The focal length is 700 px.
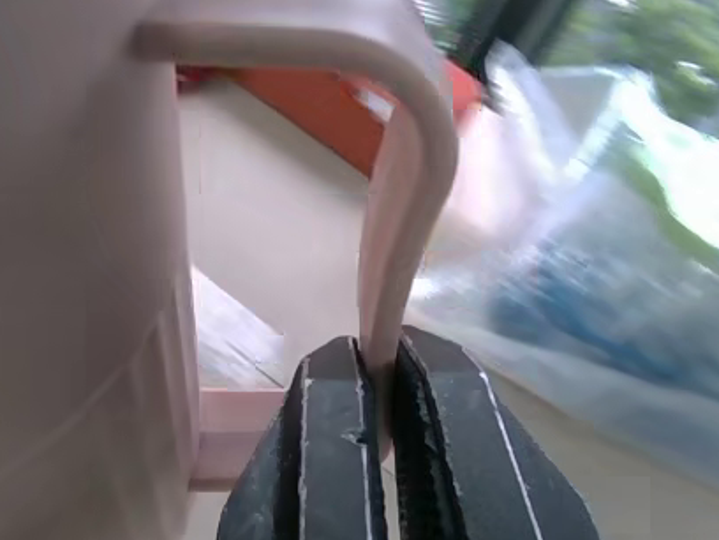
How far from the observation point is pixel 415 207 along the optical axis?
75 millimetres

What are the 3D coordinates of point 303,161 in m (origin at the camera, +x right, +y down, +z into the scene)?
(-0.027, -0.052, 0.336)

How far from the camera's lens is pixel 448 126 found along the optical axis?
2.85 inches

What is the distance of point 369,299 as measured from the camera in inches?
3.36

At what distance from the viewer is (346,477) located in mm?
65

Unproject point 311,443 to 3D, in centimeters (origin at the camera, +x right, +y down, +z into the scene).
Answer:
(-0.5, 1.7, 6.9)

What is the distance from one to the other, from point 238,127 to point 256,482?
0.287 metres

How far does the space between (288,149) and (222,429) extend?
0.774ft

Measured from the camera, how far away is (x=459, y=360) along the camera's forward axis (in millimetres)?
83

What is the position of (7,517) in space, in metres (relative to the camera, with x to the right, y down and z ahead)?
(-0.045, 0.032, 0.085)

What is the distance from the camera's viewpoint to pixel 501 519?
63 millimetres

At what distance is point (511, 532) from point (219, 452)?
6.8 centimetres

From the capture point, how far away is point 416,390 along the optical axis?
0.256 feet

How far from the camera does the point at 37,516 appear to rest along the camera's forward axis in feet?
0.290

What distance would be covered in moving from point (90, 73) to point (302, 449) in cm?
4.1

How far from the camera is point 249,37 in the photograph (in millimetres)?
65

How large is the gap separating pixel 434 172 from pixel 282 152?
269mm
